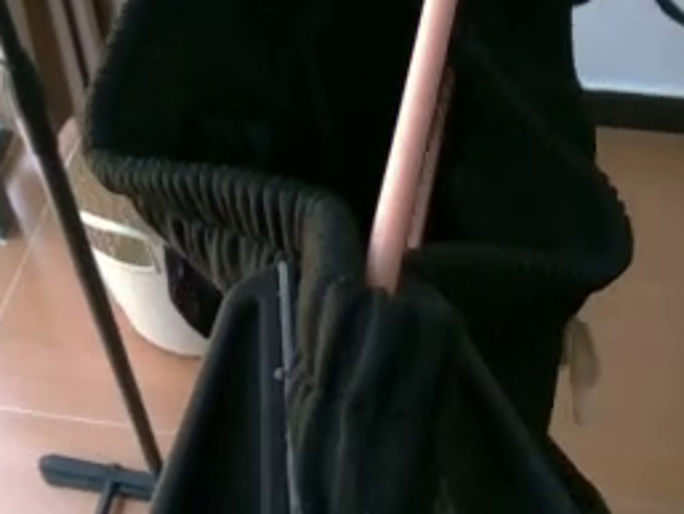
Find the real distance, not the image one, between point (57, 488) and point (616, 139). In meters, please. Number only. -> 1.27
Point (616, 139) — depth? In meters, please. Number only. -> 1.82
Looking at this photo, what's the depth of point (653, 486)? In meters, please. Number only. -> 1.35
Estimate the distance from the camera to point (70, 57). In meters, please. Number only. -> 1.54
ok so point (145, 440) and point (166, 387), which one is further away from the camera in this shot -> point (166, 387)
How far are point (145, 440) and point (653, 486) from each other? In meters, please. Number only. -> 0.78
